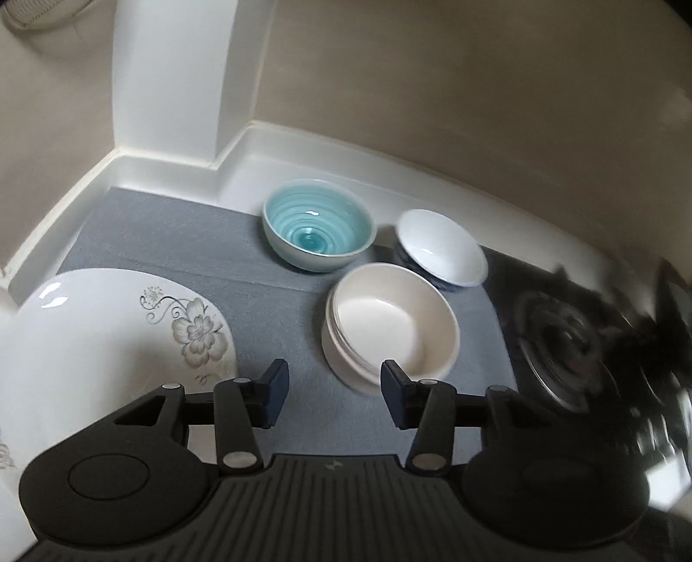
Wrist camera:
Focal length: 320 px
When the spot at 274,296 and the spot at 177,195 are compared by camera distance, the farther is the spot at 177,195.
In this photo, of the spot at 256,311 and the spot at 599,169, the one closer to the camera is the spot at 256,311.
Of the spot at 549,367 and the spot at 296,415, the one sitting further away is the spot at 549,367.
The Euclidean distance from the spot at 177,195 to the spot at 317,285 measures 0.220 m.
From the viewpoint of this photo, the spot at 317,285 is 0.325 m away.
